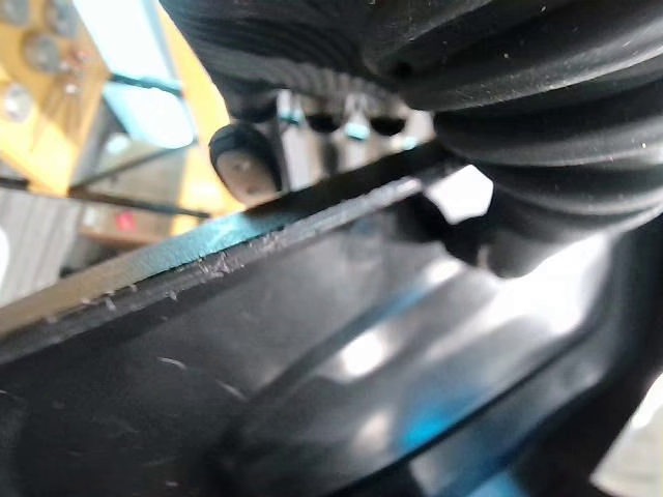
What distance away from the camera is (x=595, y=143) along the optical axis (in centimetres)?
5.1

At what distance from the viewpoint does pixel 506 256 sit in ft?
0.294

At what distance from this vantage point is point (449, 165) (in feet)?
0.307

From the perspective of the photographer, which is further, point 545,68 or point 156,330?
point 156,330

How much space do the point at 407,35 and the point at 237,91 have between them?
0.187 ft

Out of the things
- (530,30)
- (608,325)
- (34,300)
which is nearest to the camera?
(530,30)

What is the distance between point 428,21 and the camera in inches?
1.80

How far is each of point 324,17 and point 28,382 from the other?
122 millimetres

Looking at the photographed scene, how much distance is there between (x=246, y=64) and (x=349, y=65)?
0.026 m

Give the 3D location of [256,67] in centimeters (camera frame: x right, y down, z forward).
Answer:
(-2.1, -4.8, 8.0)

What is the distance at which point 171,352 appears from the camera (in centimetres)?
11.0

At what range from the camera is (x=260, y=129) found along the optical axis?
0.101 meters

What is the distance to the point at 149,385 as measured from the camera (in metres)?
0.111

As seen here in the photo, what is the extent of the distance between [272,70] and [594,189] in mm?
76

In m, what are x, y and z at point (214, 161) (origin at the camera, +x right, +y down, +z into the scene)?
(-0.042, -0.032, 0.105)

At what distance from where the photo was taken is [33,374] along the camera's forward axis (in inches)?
3.51

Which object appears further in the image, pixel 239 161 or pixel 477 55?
pixel 239 161

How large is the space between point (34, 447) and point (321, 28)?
0.519 feet

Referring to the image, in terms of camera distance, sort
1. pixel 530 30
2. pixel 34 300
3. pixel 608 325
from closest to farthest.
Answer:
pixel 530 30
pixel 34 300
pixel 608 325

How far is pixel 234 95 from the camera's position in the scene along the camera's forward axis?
9.1 cm

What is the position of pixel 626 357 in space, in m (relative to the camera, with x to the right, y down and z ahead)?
(0.166, 0.058, 0.183)

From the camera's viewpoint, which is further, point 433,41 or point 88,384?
point 88,384
